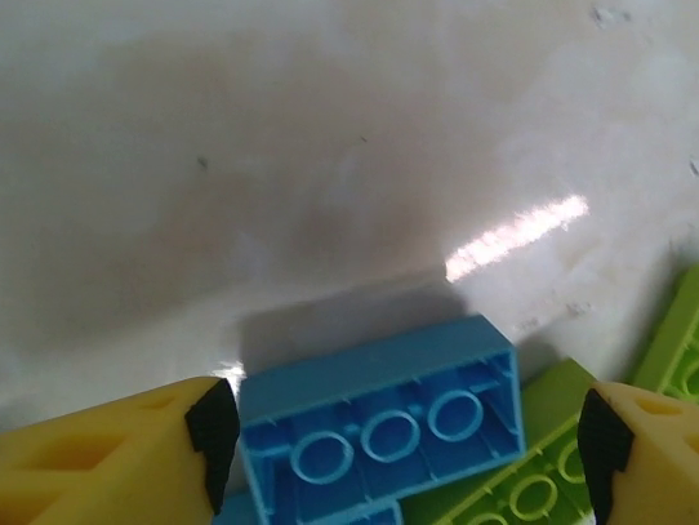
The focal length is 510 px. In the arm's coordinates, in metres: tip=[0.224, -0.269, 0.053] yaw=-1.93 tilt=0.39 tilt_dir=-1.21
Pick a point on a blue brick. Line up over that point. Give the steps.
Blue brick: pixel (386, 416)
Going straight down, the gripper lands at: (361, 321)
Offset right in the picture ≈ 0.001 m
Offset up in the picture ≈ -0.015 m
Picture right, in the arm's axes = (cos(yaw), sin(yaw)) = (cos(-1.93), sin(-1.93)) = (-0.352, -0.936)
Picture up, in the arm's axes = (-sin(yaw), cos(yaw)) = (0.936, -0.352)
Move = offset right × picture right + offset up × picture up = 0.001 × (-0.352, -0.936) + (-0.015) × (0.936, -0.352) = (-0.014, 0.004) m
Target = tip + move = (0.224, -0.269) + (-0.014, 0.004) = (0.210, -0.265) m
Length of the move = √((-0.014)² + 0.004²) = 0.015 m
Lined up already (within 0.02 m)? 0.015 < 0.02, so yes
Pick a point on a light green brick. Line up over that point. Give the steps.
Light green brick: pixel (515, 486)
Going straight down, the gripper lands at: (361, 321)
Offset right in the picture ≈ 0.036 m
Offset up in the picture ≈ -0.042 m
Picture right, in the arm's axes = (cos(yaw), sin(yaw)) = (cos(-1.93), sin(-1.93)) = (-0.352, -0.936)
Picture up, in the arm's axes = (-sin(yaw), cos(yaw)) = (0.936, -0.352)
Move = offset right × picture right + offset up × picture up = 0.036 × (-0.352, -0.936) + (-0.042) × (0.936, -0.352) = (-0.052, -0.019) m
Target = tip + move = (0.224, -0.269) + (-0.052, -0.019) = (0.172, -0.288) m
Length of the move = √((-0.052)² + (-0.019)²) = 0.055 m
Lined up already (within 0.02 m)? 0.055 ≥ 0.02, so no
